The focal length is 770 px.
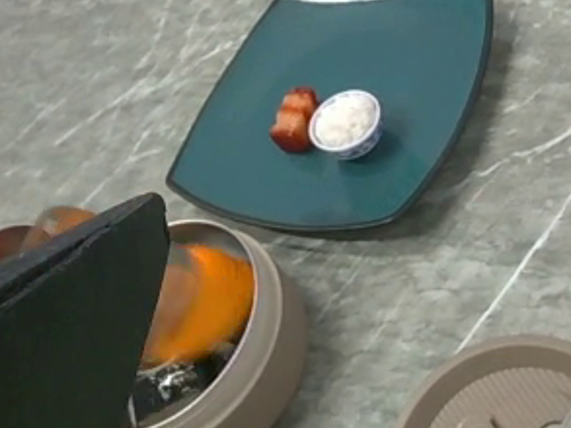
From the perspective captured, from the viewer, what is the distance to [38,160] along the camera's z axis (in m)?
0.605

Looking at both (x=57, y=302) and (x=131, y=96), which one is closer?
(x=57, y=302)

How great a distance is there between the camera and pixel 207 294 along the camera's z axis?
0.376 meters

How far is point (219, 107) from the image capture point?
50.8cm

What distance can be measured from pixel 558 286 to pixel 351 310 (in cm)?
10.6

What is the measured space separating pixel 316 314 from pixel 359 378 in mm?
45

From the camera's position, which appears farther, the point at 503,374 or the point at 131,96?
the point at 131,96

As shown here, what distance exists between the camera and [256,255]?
14.89 inches

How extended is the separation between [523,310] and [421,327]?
0.165ft

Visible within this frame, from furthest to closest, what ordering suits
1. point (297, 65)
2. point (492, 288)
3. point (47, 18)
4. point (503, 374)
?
point (47, 18)
point (297, 65)
point (492, 288)
point (503, 374)

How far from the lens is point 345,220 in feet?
1.332

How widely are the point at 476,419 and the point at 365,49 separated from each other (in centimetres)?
25.2

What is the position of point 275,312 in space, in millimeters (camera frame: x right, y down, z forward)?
(-3, 44, 358)

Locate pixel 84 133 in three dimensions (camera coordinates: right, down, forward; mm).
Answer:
(-147, -62, 597)

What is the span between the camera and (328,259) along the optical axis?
0.424m

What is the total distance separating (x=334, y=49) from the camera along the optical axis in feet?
1.625

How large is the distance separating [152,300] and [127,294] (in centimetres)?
1.2

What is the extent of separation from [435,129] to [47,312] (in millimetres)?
329

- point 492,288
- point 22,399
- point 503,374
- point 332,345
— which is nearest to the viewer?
point 22,399

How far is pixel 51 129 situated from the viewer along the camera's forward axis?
621 mm

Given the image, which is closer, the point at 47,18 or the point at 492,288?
the point at 492,288

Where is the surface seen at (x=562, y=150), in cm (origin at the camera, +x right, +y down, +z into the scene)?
(14.5, -3.2, 38.6)

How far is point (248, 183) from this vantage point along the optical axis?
1.514ft
